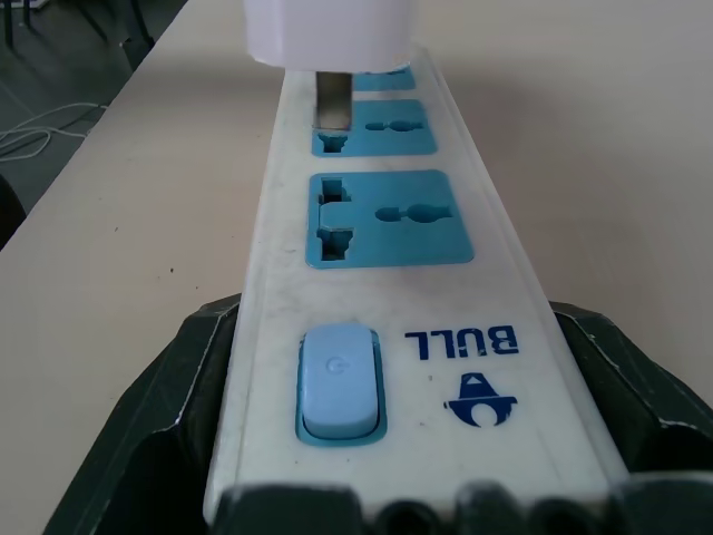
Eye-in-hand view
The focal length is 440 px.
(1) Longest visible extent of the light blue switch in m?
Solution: 0.017
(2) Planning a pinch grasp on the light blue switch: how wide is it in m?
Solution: 0.011
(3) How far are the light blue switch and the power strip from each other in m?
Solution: 0.021
